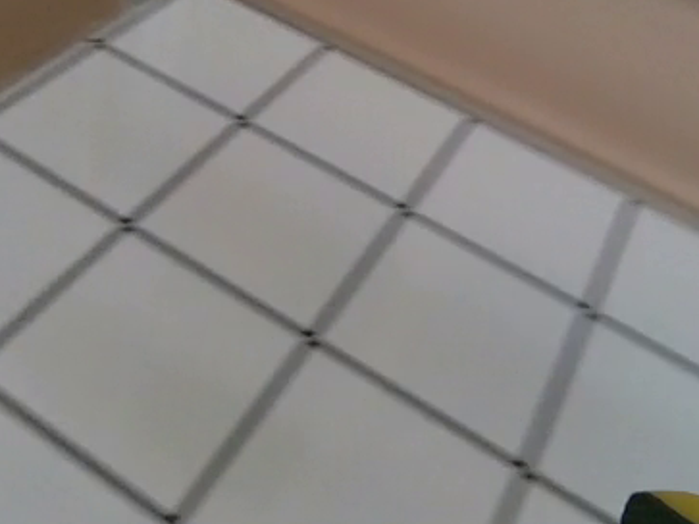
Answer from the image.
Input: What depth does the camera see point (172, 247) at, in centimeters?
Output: 34.1 cm
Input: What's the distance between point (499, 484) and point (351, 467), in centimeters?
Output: 5.9 cm
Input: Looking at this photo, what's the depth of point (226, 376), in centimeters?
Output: 30.6 cm
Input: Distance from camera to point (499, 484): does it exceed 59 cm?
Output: nope
